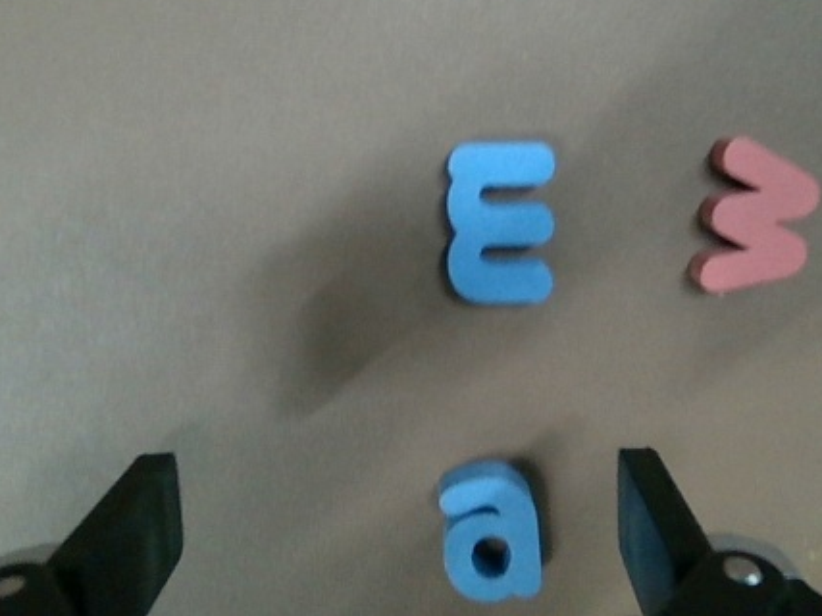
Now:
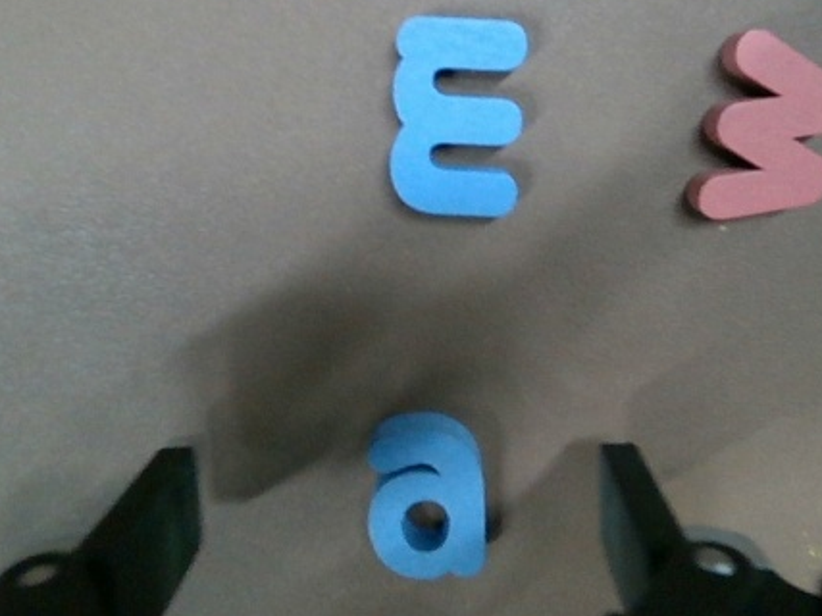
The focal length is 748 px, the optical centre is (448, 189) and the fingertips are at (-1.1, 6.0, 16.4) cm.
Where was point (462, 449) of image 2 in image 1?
[518, 490]
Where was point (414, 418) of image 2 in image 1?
[476, 468]
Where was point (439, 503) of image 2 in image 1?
[502, 537]
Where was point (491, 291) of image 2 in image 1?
[533, 358]
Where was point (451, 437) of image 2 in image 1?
[508, 482]
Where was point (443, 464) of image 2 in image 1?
[503, 505]
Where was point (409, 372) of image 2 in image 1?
[468, 428]
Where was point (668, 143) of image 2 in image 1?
[672, 230]
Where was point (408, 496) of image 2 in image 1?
[476, 533]
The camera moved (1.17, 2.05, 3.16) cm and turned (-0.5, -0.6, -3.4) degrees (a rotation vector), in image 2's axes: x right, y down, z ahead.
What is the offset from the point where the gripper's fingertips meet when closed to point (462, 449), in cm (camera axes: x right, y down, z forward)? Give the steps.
Match in image 1: (518, 490)
Lens distortion: small
Without the rotation = (518, 490) rotated by (0.5, 0.6, 3.4) degrees = (508, 487)
Shift in x = 508 - 462 = 46 px
Pixels from centre = 508 - 448 = 60 px
Depth = (focal length * move right - pixels from centre * move ahead) / shift = (748 * 1.17 - 60 * 3.16) / 46 = (875.16 - 189.6) / 46 = 685.56 / 46 = 14.9 cm
Right of the camera = (x - centre x) * depth / focal length = (462 - 448) * 14.9 / 748 = 0.3 cm
Down from the camera = (y - centre y) * depth / focal length = (449 - 189) * 14.9 / 748 = 5.2 cm
Offset = (right, down, depth) - fingertips = (0.3, 5.2, 14.9) - (-1.1, 6.0, 16.4) = (1.4, -0.8, -1.5) cm
If I closed now, would that point be between the fingertips? yes
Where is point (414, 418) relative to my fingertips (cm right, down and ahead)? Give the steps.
Match in image 1: (476, 468)
Lens distortion: small
Without the rotation = (476, 468) rotated by (0.5, 0.6, 3.4) degrees = (467, 462)
Shift in x = 467 - 414 = 53 px
Pixels from centre = 467 - 448 = 19 px
Depth = (focal length * move right - pixels from centre * move ahead) / shift = (748 * 1.17 - 19 * 3.16) / 53 = (875.16 - 60.04) / 53 = 815.12 / 53 = 15.4 cm
Right of the camera = (x - centre x) * depth / focal length = (414 - 448) * 15.4 / 748 = -0.7 cm
Down from the camera = (y - centre y) * depth / focal length = (418 - 189) * 15.4 / 748 = 4.7 cm
Offset = (right, down, depth) - fingertips = (-0.7, 4.7, 15.4) - (-1.1, 6.0, 16.4) = (0.4, -1.3, -1.0) cm
If I closed now, would that point be between the fingertips? maybe
